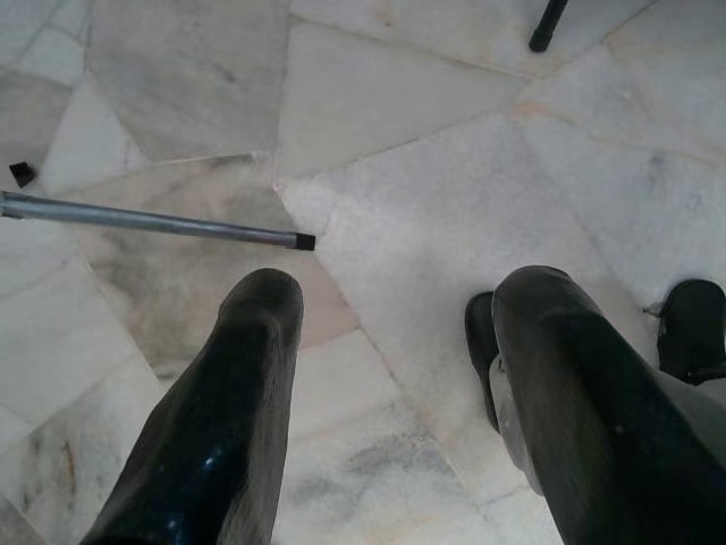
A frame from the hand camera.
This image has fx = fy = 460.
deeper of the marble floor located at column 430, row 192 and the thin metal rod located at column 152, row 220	The marble floor.
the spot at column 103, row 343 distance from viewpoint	64.8 cm.
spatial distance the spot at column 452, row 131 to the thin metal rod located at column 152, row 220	37.9 cm.
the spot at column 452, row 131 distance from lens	59.0 cm.
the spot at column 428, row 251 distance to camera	59.9 cm.
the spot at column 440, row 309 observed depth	59.9 cm.
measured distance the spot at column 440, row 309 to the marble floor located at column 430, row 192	15.4 cm.
